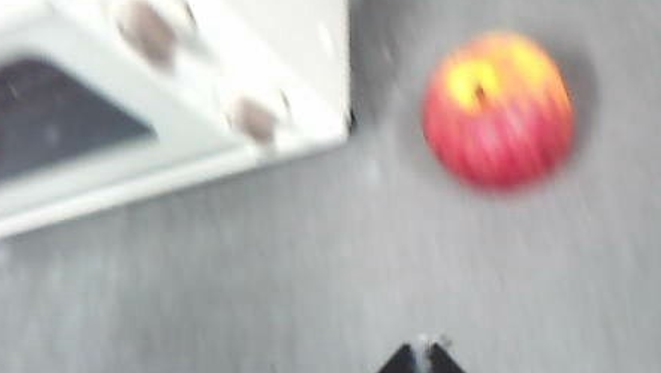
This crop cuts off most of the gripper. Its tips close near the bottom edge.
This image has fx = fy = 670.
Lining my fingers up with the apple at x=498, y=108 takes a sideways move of 37 millimeters to the right.
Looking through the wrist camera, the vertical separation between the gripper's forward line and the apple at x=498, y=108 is 10 millimeters up.
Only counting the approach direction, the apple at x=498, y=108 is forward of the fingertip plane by 205 millimeters.
